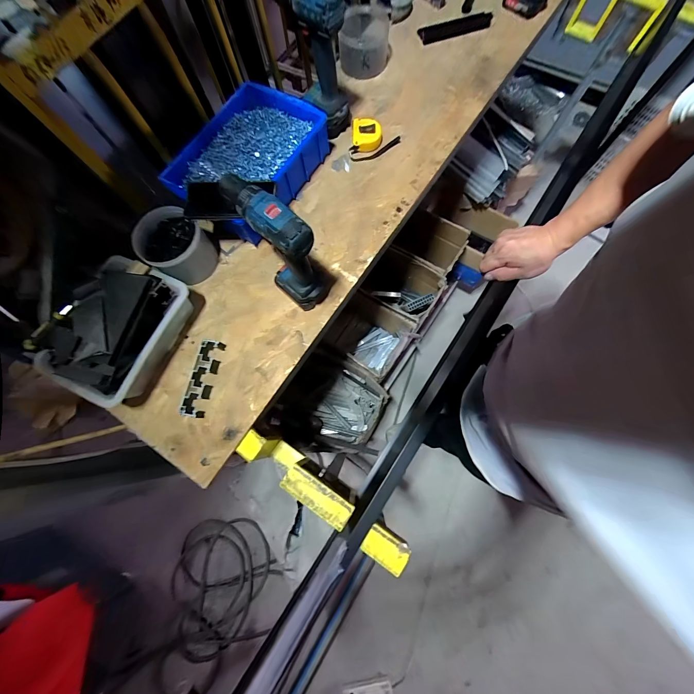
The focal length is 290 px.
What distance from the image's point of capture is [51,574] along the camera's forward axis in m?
1.001

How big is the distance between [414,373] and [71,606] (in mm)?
1440

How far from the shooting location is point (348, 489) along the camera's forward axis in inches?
22.73

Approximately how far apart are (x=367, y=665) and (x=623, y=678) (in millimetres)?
977

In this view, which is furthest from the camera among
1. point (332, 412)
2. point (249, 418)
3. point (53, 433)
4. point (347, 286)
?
point (53, 433)

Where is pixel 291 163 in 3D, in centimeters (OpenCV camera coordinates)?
(-10.6, -34.7, 55.4)

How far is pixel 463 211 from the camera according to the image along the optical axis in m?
1.218

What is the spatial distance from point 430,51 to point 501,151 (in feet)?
1.898

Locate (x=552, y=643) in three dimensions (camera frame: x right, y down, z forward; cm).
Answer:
(82.8, 119.5, 117.8)

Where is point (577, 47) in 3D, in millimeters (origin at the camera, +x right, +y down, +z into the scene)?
(691, -900, 876)

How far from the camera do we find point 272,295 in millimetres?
572

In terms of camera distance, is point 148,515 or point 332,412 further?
point 148,515

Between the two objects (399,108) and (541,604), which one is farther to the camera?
(541,604)

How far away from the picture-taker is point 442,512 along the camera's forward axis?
4.135 feet

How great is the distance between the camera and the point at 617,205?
0.412 meters

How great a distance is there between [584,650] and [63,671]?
1750 mm

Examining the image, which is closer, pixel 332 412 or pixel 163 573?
pixel 332 412

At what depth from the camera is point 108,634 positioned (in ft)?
3.467

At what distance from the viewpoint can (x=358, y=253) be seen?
0.589 m

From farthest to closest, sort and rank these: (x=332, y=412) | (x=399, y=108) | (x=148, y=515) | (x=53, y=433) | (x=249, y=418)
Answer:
(x=53, y=433)
(x=148, y=515)
(x=332, y=412)
(x=399, y=108)
(x=249, y=418)

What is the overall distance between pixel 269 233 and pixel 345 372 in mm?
783

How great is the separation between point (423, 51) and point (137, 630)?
2083 mm

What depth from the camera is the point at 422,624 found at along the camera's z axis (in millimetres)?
1218
